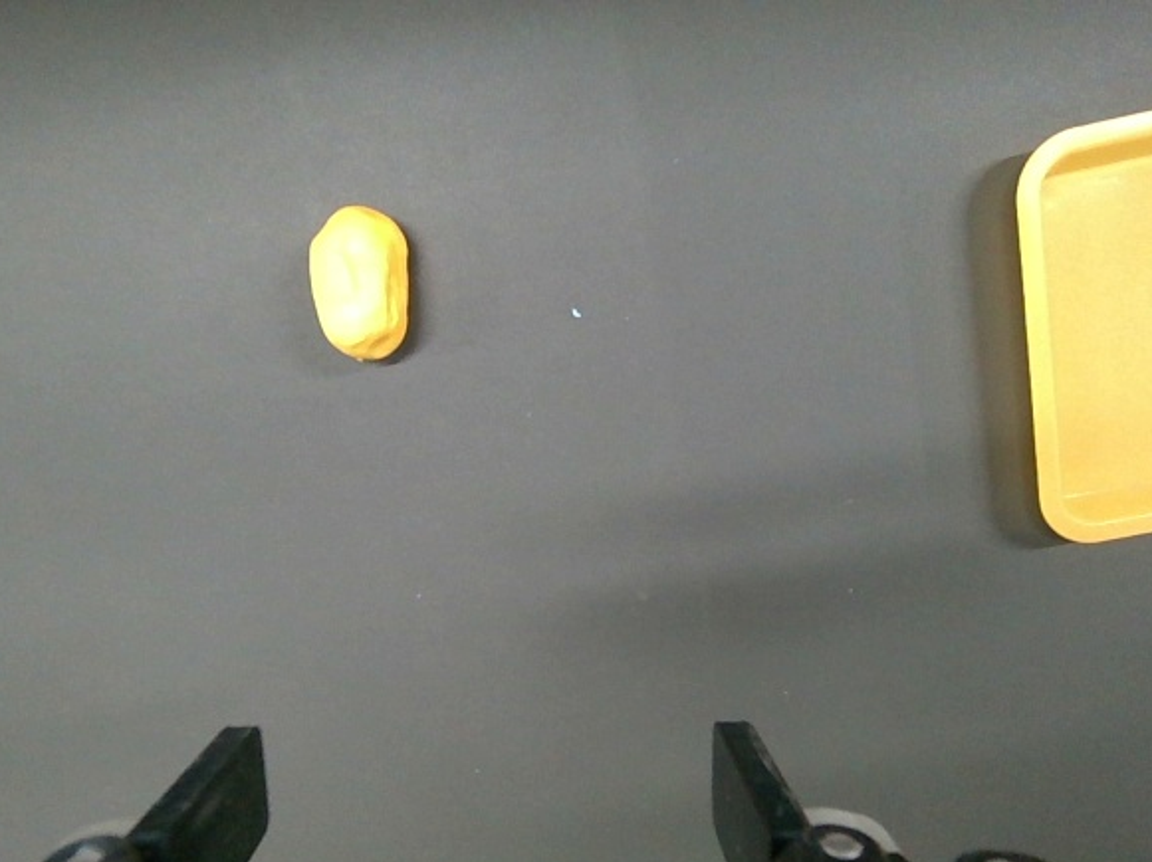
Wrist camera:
How long is the potato from one end to the other in cm?
It comes to about 9.2 centimetres.
Width of the potato greater than 4.8 centimetres? Return a boolean.
True
